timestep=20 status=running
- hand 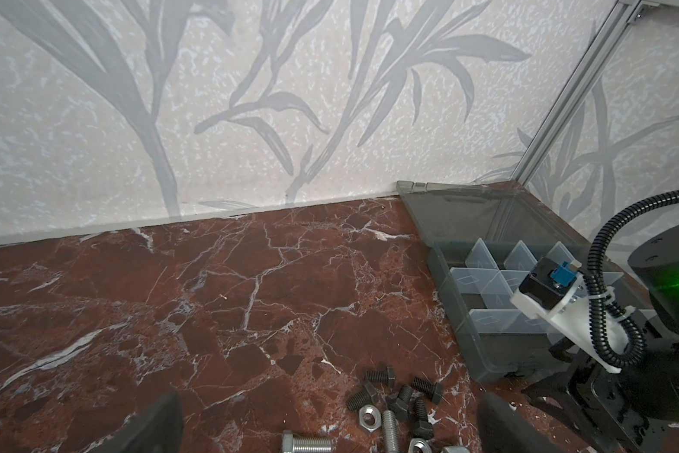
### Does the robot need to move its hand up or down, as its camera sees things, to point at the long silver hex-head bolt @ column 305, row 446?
down

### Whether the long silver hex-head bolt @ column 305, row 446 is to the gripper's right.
no

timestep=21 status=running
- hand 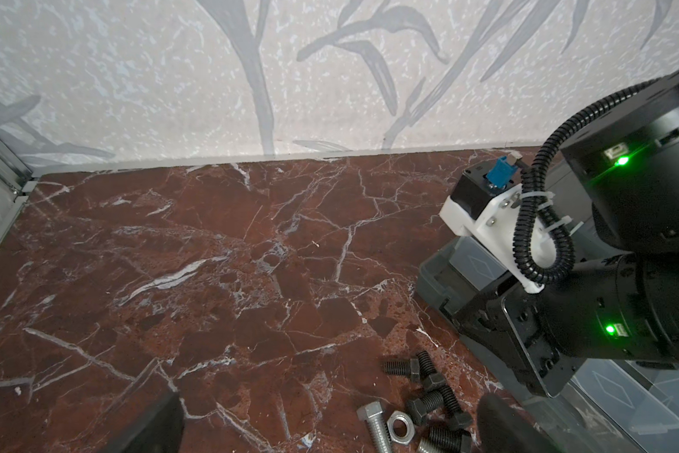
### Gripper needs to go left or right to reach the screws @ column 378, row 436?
right

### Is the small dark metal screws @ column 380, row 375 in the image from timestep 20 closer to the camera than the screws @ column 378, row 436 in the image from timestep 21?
no

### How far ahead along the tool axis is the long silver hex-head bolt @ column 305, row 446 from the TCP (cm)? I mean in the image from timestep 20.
11.3

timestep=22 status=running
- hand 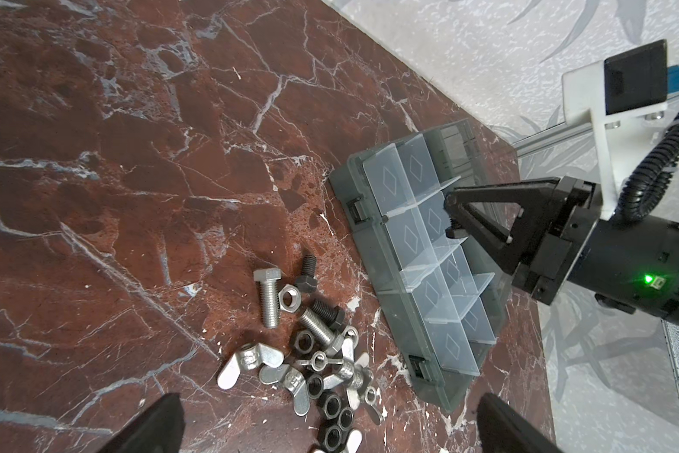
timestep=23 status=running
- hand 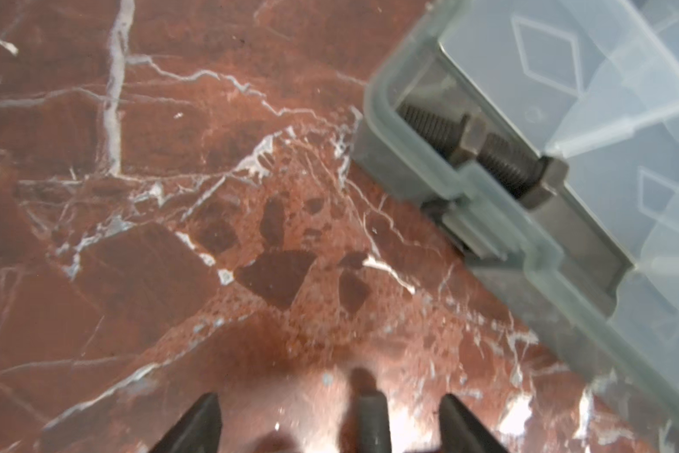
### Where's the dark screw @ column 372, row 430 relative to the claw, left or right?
right

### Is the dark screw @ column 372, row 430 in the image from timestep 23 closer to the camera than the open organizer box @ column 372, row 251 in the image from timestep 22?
yes

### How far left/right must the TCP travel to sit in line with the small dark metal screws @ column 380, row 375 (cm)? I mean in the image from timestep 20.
right: 6.0

